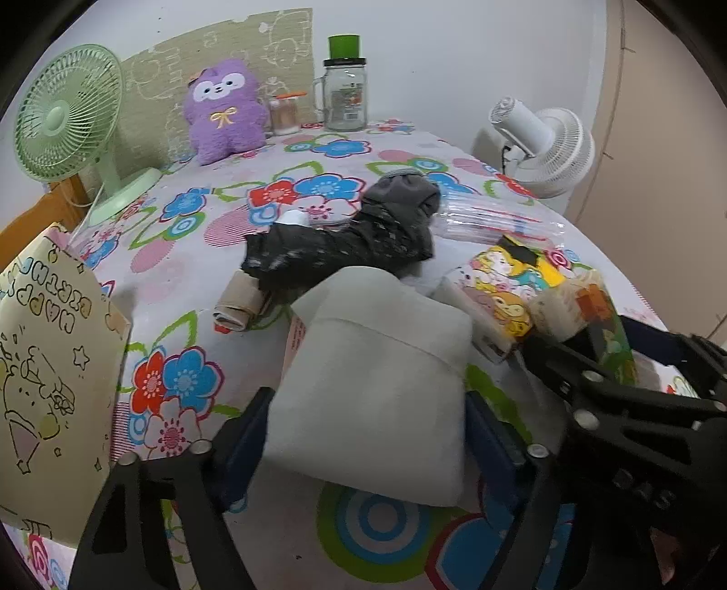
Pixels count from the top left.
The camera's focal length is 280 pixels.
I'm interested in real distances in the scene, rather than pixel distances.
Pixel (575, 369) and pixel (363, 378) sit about 3 inches from each other.
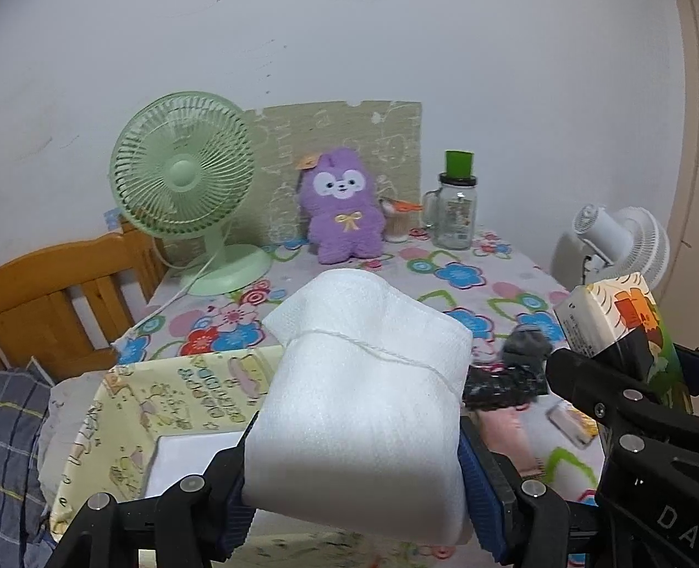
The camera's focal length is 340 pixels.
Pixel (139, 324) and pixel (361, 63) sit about 24 inches from each other.
